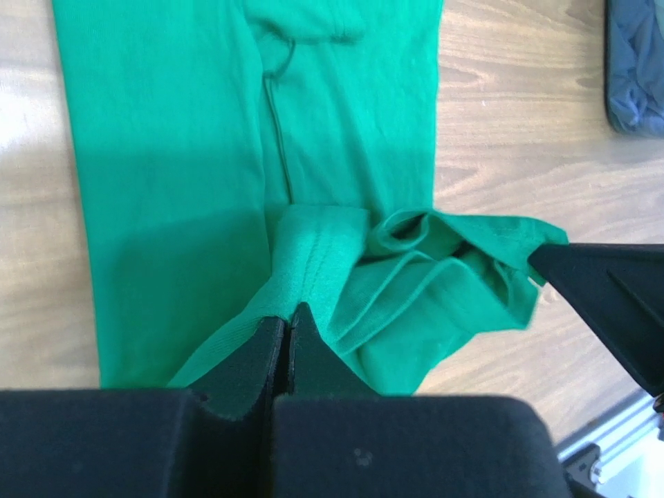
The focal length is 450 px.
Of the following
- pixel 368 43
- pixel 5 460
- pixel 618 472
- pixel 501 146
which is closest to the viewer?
pixel 5 460

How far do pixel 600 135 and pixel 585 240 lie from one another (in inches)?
4.37

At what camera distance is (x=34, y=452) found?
0.097 feet

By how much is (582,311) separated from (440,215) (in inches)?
3.32

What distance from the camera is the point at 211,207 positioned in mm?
241

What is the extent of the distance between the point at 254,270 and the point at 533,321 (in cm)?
33.0

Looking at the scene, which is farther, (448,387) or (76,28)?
(448,387)

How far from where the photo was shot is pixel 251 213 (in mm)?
254

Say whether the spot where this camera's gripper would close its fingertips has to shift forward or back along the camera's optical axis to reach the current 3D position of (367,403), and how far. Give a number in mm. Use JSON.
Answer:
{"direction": "back", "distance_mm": 115}

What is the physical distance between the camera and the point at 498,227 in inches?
8.89

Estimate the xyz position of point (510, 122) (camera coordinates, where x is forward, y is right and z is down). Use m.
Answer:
(0.391, 0.151, -0.108)

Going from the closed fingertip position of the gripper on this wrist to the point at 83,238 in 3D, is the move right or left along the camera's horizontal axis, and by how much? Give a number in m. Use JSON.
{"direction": "left", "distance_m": 0.108}

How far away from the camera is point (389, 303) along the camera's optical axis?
0.674 feet

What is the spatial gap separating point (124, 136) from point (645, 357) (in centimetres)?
26.2

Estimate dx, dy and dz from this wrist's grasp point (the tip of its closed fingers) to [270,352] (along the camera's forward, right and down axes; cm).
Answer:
(-5.0, -0.1, 0.2)

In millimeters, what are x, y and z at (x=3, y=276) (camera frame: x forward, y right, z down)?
(195, -149, 12)

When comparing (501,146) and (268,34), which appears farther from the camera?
(501,146)

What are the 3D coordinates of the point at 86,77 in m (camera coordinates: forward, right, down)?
(0.201, -0.113, -0.079)

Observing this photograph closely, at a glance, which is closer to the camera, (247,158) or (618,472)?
(247,158)

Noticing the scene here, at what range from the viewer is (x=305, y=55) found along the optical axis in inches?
10.34

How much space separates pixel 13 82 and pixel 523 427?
23.3 cm

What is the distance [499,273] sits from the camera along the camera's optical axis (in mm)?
229

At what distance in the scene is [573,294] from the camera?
0.225 m

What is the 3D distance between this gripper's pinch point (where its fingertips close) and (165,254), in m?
0.113

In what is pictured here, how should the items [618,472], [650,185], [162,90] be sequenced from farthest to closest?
[618,472] > [650,185] > [162,90]

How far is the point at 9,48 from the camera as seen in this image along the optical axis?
0.607 ft

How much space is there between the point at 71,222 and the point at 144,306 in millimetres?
54
